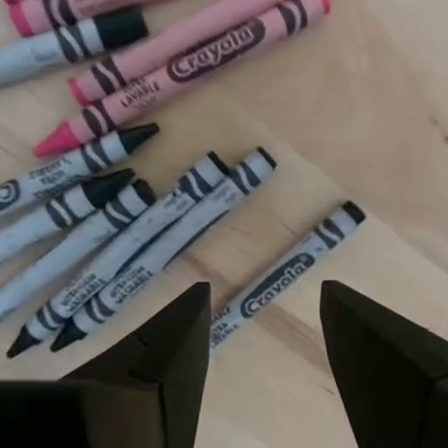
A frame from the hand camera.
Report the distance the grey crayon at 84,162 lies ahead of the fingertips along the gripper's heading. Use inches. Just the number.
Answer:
0.7
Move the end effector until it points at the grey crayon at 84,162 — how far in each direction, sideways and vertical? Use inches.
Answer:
left 2.1, up 1.3
